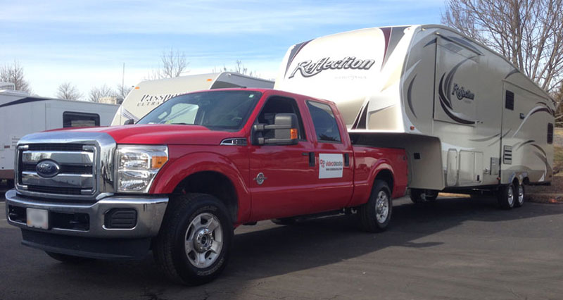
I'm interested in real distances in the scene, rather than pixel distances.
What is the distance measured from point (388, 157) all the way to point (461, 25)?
13880 millimetres

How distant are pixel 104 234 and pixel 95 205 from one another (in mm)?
255

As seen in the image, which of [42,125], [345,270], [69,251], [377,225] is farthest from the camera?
[42,125]

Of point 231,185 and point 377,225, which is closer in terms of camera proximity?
point 231,185

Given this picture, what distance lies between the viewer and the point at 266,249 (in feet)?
22.6

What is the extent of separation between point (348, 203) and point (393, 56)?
2734 mm

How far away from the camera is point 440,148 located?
9.25 metres

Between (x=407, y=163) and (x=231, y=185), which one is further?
(x=407, y=163)

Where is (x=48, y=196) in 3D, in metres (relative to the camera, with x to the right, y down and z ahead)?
(-2.15, 0.43, 4.84)

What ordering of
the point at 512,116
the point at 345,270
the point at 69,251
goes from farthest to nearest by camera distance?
the point at 512,116 > the point at 345,270 > the point at 69,251

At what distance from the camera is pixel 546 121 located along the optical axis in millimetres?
14172

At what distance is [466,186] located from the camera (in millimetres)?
10203

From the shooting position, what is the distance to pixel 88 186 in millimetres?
4629

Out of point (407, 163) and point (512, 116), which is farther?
point (512, 116)

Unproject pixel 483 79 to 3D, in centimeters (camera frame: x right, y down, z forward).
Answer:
(423, -147, 1095)

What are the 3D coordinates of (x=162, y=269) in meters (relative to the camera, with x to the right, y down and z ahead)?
(-1.09, 1.09, 4.79)

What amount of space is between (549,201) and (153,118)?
450 inches

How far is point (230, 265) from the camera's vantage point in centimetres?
586

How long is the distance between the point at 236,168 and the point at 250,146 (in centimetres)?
35

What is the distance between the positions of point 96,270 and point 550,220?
8453 millimetres

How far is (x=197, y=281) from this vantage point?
491 cm

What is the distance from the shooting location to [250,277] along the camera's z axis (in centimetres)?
538

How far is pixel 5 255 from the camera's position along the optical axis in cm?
622
